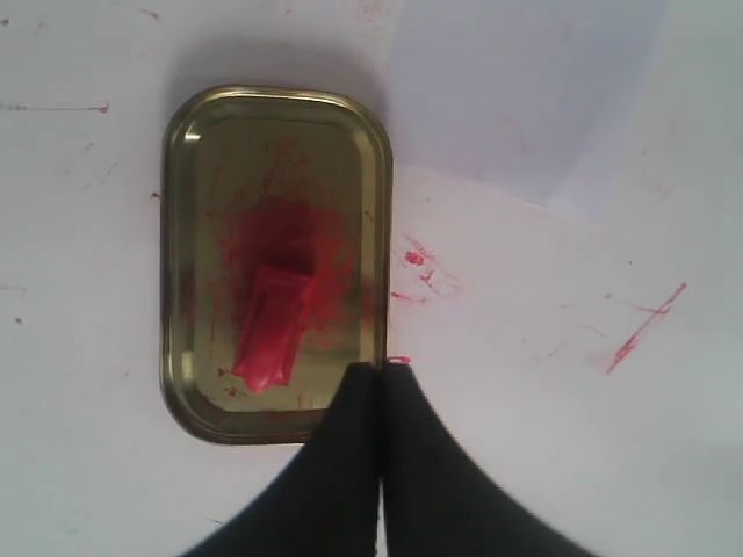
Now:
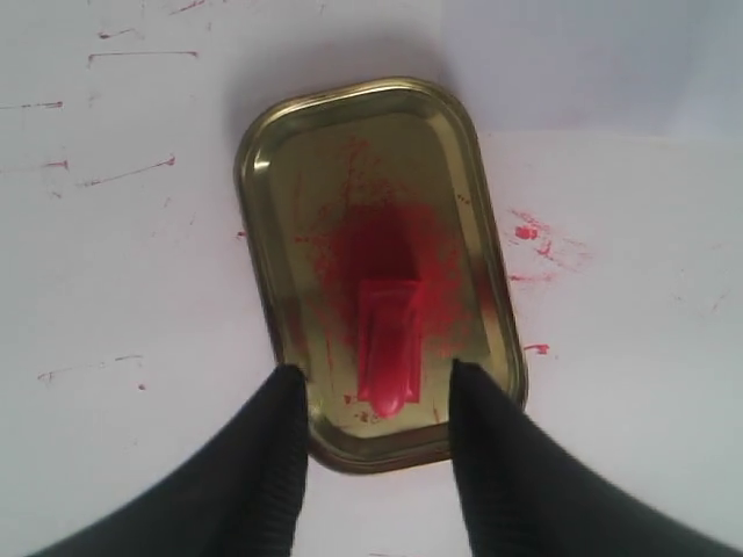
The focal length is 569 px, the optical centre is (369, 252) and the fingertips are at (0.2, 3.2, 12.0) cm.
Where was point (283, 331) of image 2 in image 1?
[174, 297]
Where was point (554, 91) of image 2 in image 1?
[466, 143]
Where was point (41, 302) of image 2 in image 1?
out of view
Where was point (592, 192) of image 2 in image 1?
[475, 236]
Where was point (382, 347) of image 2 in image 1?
[265, 330]
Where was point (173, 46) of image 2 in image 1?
[135, 3]
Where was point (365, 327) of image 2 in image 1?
[253, 309]
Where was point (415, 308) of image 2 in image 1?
[303, 301]
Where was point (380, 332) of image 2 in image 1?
[266, 316]
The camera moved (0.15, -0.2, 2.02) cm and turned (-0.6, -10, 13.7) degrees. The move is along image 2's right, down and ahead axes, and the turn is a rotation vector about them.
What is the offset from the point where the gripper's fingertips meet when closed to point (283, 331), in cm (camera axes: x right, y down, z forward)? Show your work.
Same point in image 1: (174, 297)
Lens distortion: small
Without the rotation = (174, 297) rotated by (0.6, 10, -13.7) degrees = (294, 321)
Parallax in x = 294 - 283 = 11 px
Pixels from centre = 294 - 369 = -75 px
Depth = (focal length * move right - pixels from centre * move ahead) / parallax = (569 * 0.15 - (-75) * 2.02) / 11 = (85.35 - (-151.5)) / 11 = 236.85 / 11 = 21.5 cm
Right of the camera = (x - centre x) * depth / focal length = (283 - 369) * 21.5 / 569 = -3.2 cm
Down from the camera = (y - centre y) * depth / focal length = (331 - 252) * 21.5 / 569 = 3.0 cm
Offset = (right, down, depth) - fingertips = (-3.2, 3.0, 21.5) - (0.2, 3.2, 12.0) = (-3.4, -0.2, 9.5) cm
If I closed now, would that point be between the fingertips? no
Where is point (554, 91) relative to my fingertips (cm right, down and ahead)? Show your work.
Same point in image 1: (466, 143)
Lens distortion: small, but the point shifts too little to triangulate reliably
Depth: about 20.4 cm
Right of the camera: about 6.5 cm
Down from the camera: about -5.7 cm
Offset = (right, down, depth) - fingertips = (6.5, -5.7, 20.4) - (0.2, 3.2, 12.0) = (6.3, -8.9, 8.4) cm
If I closed now, would that point be between the fingertips? no
